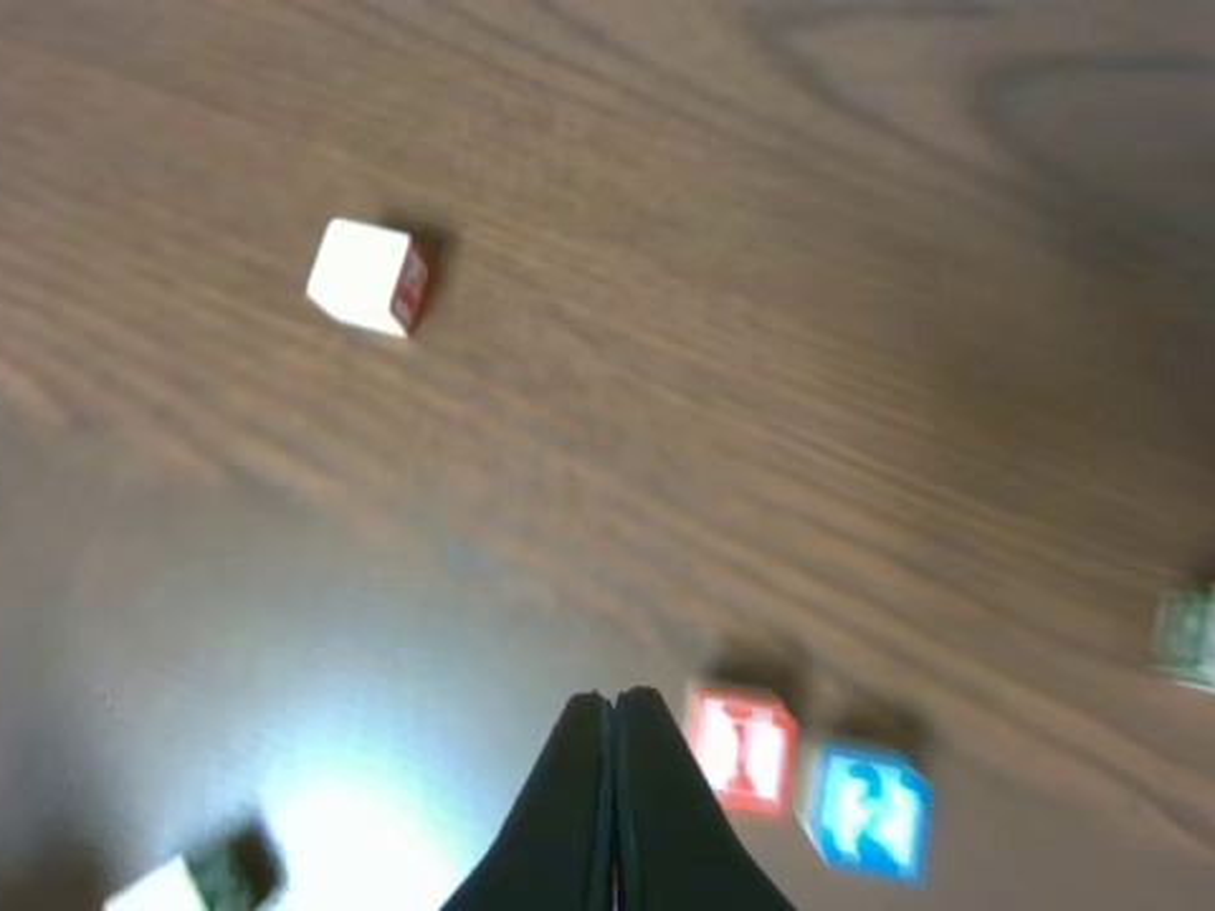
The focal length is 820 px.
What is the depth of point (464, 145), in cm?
33.2
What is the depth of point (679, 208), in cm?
32.2
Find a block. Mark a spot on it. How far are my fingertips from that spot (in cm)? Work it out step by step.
Where the fingertips would meet: pixel (600, 753), depth ≈ 9.5 cm
Block: pixel (370, 269), depth ≈ 29.1 cm
Ahead = object depth - fingertip depth = 29.1 - 9.5 = 19.6 cm
Right of the fingertips ≈ -8.2 cm
Down from the fingertips ≈ -9.9 cm
Distance = √(ahead² + right² + down²) = √(19.6² + (-8.2)² + (-9.9)²) = 23.4 cm
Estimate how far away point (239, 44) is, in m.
0.346
